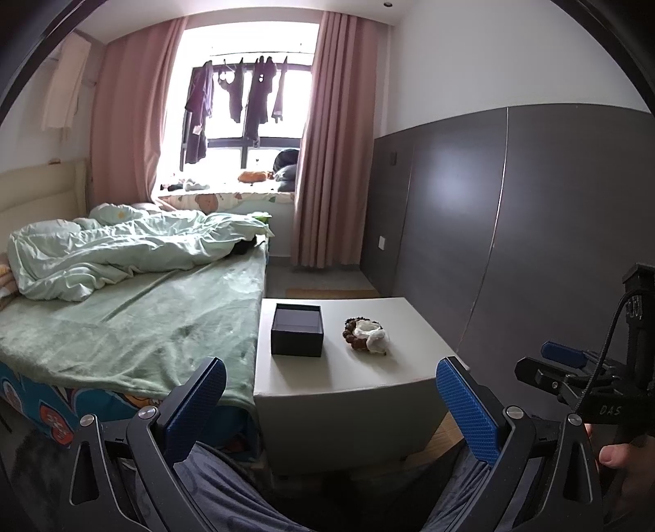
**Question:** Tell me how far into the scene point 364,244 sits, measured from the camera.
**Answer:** approx. 207.2 cm

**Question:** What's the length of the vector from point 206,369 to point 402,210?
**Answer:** approx. 150.2 cm

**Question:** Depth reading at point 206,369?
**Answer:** approx. 9.7 cm

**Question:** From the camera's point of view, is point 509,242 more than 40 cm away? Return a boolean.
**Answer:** true

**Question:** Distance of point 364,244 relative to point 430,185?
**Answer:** approx. 98.6 cm

